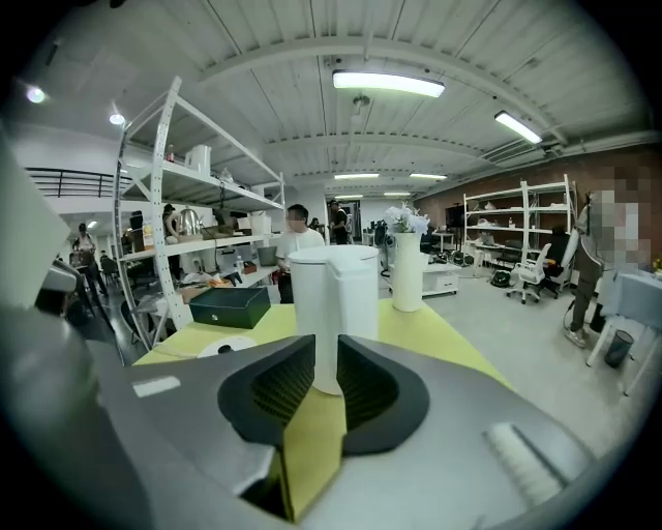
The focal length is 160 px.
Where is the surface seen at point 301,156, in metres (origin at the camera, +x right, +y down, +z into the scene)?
(-0.666, -2.517, 3.407)

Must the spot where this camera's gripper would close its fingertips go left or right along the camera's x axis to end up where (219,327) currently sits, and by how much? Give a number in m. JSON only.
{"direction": "left", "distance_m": 0.330}

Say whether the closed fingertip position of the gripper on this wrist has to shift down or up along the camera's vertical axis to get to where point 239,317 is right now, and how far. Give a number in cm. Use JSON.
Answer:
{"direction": "down", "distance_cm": 11.3}

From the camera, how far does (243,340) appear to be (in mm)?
331

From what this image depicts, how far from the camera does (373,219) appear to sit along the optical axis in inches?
204.92

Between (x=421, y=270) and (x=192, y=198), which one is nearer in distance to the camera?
(x=421, y=270)

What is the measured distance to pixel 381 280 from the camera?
2.89 metres

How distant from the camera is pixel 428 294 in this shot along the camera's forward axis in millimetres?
1961

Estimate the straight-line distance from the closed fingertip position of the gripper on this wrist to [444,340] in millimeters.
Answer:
357

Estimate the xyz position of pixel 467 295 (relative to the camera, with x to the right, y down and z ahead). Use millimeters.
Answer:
(2123, 550, 1921)

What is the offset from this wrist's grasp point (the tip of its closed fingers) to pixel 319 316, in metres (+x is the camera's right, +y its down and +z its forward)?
(-0.005, 0.018, 0.085)

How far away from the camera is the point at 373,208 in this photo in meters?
5.12

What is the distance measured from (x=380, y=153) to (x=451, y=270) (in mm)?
3130

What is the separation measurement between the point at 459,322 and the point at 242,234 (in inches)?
95.36

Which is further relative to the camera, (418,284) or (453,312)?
(453,312)

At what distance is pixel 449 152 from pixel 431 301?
3.47 m

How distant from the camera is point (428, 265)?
2050mm

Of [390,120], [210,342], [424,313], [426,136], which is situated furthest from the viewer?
[426,136]

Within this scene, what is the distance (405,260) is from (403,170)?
5.25 metres

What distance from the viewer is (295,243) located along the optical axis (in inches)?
63.85

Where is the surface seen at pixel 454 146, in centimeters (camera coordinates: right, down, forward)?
(276.0, -248.8, 243.1)

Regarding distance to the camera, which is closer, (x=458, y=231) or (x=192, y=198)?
(x=192, y=198)

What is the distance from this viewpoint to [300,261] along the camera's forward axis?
19.1cm

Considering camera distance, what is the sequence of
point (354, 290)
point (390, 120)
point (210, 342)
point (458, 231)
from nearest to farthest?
point (354, 290), point (210, 342), point (390, 120), point (458, 231)

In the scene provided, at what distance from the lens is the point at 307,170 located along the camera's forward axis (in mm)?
4282

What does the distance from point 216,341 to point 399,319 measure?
0.51 meters

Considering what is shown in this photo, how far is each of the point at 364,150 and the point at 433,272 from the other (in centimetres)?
310.5
